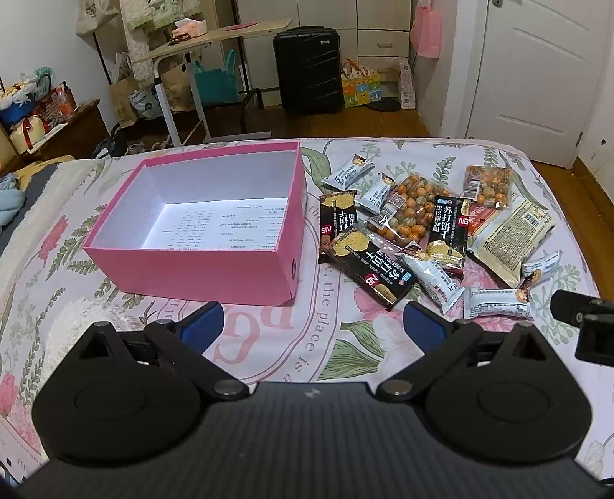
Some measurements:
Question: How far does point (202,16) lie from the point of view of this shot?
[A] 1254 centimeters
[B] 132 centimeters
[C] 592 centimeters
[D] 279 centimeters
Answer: B

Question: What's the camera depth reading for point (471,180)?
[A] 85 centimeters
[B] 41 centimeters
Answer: B

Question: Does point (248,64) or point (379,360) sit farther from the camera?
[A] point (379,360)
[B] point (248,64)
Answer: B

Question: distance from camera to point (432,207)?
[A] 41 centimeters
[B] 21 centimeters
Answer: A

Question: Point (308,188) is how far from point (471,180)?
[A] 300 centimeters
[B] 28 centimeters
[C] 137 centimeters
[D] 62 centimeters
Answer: B

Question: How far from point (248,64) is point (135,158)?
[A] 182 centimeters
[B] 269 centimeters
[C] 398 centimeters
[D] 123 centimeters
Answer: D

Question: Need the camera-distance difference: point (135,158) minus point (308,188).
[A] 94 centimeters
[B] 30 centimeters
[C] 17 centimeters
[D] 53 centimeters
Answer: C

